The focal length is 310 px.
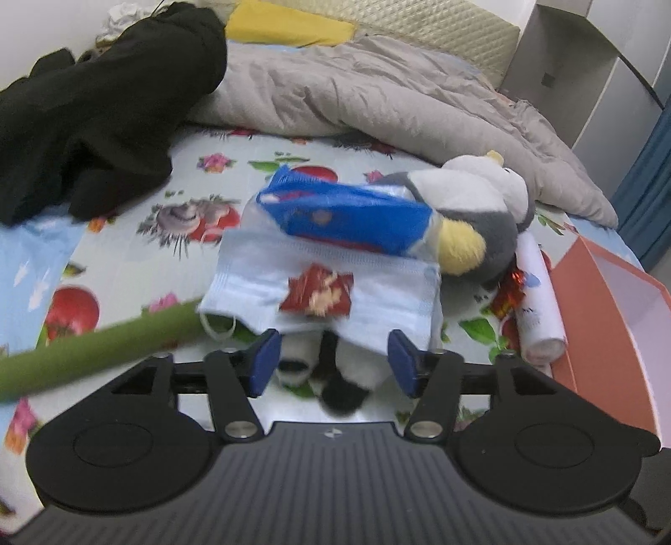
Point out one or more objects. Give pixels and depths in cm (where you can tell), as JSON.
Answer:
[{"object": "white cylinder", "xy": [539, 302], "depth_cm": 31.2}, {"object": "blue tissue pack", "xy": [352, 214], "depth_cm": 23.9}, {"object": "green tube", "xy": [97, 348], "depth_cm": 18.8}, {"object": "grey quilt", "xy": [378, 92], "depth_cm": 52.1}, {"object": "small panda plush", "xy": [331, 373], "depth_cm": 23.2}, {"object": "orange box", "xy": [621, 319]}]

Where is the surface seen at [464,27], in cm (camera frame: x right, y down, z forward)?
(73.4, -133.6, 129.1)

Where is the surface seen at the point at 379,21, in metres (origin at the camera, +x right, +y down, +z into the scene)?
(0.242, -1.305, 1.314)

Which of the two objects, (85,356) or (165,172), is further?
(165,172)

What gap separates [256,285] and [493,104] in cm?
90.1

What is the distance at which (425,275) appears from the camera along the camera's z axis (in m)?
0.243

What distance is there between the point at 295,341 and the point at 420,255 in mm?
117

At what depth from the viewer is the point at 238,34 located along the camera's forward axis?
1.113 m

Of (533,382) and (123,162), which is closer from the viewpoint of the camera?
(533,382)

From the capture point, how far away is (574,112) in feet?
4.433

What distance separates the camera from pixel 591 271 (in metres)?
0.285

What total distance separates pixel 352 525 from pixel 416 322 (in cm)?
20.3

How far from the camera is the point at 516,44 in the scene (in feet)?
4.372

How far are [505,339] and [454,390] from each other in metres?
0.311

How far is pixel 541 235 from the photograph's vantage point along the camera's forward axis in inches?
19.65

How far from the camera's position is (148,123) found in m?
0.324

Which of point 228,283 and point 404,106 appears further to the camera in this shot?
point 404,106

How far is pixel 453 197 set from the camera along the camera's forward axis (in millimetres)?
309
